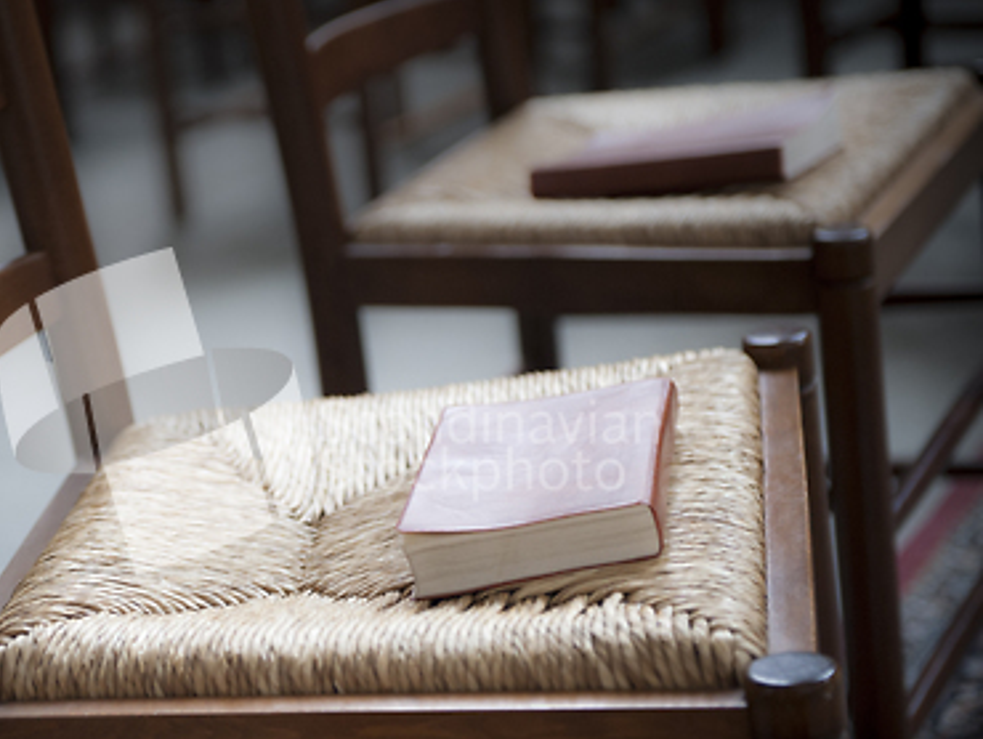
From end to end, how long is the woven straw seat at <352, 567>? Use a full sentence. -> The longest measurement of the woven straw seat at <352, 567> is around 0.342 m.
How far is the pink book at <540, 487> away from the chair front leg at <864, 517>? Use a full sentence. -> The pink book at <540, 487> and the chair front leg at <864, 517> are 0.391 m apart.
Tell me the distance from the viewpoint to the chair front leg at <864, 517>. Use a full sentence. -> The chair front leg at <864, 517> appears at a camera distance of 1.275 m.
